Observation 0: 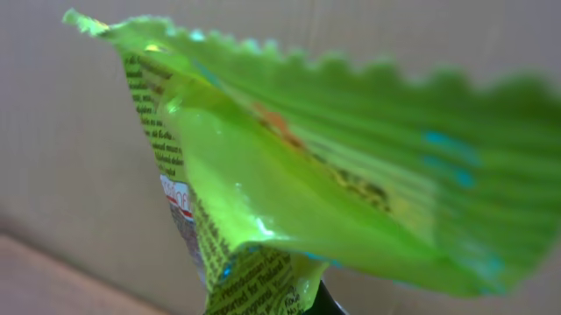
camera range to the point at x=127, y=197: 26.2 centimeters
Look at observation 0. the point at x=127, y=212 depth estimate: 26.6 centimeters
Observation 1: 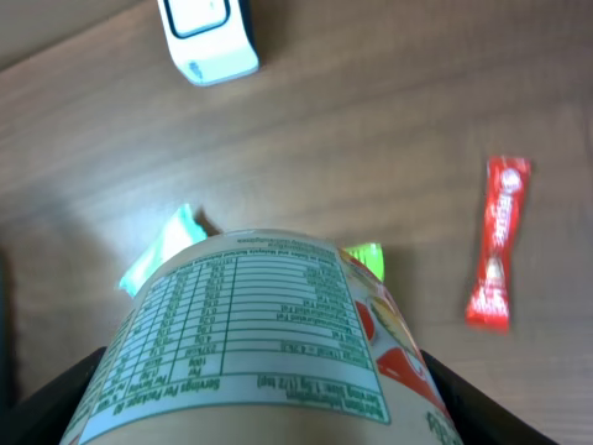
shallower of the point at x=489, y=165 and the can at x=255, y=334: The can at x=255, y=334
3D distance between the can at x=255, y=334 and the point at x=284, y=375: 1.0 centimeters
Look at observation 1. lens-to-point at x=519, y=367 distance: 37.5 centimeters
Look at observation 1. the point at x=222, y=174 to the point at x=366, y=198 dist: 17.0 centimeters
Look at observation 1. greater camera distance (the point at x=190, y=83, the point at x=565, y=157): The point at x=190, y=83
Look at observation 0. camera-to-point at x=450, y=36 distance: 15.4 centimeters
